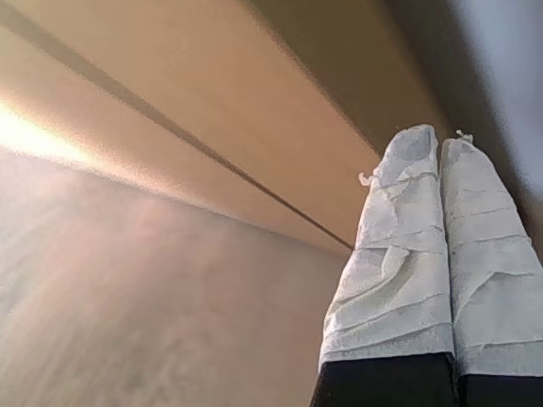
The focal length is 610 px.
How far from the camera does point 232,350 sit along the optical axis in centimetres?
81.3

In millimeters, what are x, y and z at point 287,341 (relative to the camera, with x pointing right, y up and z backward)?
(24, -170, -777)

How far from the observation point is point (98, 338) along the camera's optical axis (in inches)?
36.44

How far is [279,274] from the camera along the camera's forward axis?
809 mm

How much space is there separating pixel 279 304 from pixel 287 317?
19mm

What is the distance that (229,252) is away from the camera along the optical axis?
857mm

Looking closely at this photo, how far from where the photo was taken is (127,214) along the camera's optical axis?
966mm

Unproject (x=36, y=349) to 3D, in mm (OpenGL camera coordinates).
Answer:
(-337, -212, -978)

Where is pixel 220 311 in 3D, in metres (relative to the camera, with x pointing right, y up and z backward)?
(-0.063, -0.141, -0.838)

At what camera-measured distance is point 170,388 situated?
842 millimetres

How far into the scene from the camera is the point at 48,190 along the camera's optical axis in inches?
41.91

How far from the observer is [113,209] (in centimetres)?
98.2

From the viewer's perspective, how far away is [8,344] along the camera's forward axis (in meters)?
1.008

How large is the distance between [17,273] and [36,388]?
0.622 feet
